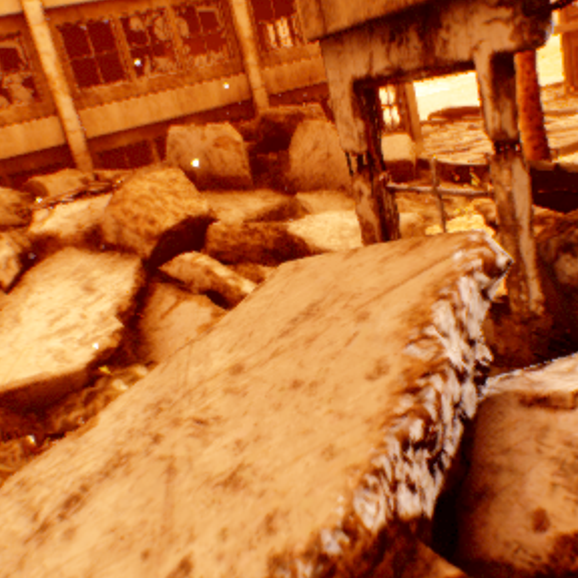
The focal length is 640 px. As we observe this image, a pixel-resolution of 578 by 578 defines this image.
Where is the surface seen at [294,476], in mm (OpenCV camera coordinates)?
(22, 758, 2572)

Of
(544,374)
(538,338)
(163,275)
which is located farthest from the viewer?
(163,275)

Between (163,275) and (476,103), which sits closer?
(163,275)

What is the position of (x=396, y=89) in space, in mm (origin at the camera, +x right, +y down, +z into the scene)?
(3308, -6104, 19735)

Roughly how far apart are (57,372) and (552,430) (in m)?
7.16

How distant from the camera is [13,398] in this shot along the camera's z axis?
877 cm

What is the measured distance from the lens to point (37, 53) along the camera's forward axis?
50.6ft

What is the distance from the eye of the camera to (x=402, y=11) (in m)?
3.94

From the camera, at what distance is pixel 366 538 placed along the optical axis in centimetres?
226

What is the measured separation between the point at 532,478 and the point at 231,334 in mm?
1871

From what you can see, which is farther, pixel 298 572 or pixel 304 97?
pixel 304 97

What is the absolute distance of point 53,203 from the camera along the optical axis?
1326 centimetres

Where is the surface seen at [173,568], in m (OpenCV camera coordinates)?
(-0.45, 1.09, 2.48)

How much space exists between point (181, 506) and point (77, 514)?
27.1 inches

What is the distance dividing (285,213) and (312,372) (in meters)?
9.53

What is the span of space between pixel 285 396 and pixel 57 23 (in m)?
15.2

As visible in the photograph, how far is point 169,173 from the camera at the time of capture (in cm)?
1147

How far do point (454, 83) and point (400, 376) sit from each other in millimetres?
45353

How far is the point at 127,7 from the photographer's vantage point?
16065 millimetres

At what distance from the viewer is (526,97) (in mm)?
12042

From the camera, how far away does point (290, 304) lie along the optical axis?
3.82m

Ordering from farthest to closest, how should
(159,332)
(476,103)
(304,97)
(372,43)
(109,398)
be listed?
(476,103)
(304,97)
(159,332)
(109,398)
(372,43)

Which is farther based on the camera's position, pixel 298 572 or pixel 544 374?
pixel 544 374
